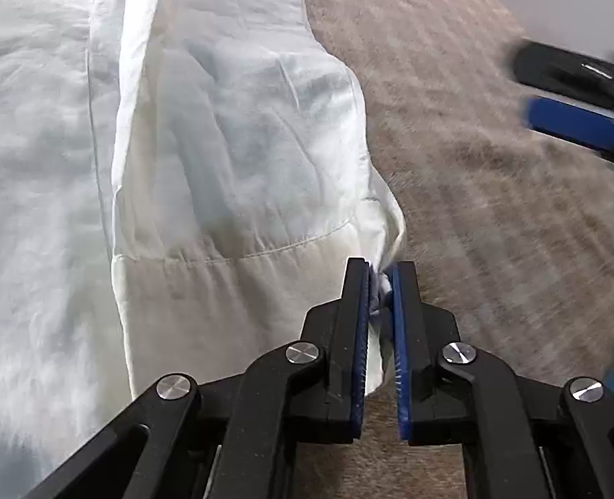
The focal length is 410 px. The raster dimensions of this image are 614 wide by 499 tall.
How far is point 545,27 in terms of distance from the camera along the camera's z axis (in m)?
0.90

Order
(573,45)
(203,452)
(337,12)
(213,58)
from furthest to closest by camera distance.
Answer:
(573,45), (337,12), (213,58), (203,452)

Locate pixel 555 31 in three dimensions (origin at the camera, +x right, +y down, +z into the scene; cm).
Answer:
(67.7, -58.7, 87.5)

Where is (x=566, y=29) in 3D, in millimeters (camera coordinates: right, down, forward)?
(695, -581, 845)

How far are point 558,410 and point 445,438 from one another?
0.88 inches

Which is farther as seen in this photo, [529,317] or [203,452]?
[529,317]

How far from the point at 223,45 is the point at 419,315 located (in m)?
0.17

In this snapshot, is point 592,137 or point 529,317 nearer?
point 592,137

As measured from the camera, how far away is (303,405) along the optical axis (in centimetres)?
7.6

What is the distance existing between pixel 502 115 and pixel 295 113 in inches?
8.63

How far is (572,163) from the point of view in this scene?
0.34m

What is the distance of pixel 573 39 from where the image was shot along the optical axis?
833 mm

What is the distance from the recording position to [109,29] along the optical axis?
0.540 ft

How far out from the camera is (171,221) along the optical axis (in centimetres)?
15.2

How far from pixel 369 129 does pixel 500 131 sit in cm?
14.4

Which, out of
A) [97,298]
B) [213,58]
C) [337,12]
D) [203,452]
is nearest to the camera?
[203,452]

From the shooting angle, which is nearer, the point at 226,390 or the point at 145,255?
the point at 226,390

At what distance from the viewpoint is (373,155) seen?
0.22 m

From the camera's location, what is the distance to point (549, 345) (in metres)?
0.22

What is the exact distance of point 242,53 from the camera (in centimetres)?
19.6

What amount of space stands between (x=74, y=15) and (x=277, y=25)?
0.403 feet

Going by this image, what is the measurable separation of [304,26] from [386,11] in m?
0.11

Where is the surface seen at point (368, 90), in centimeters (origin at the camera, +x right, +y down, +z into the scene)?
(3.7, -9.9, 24.4)
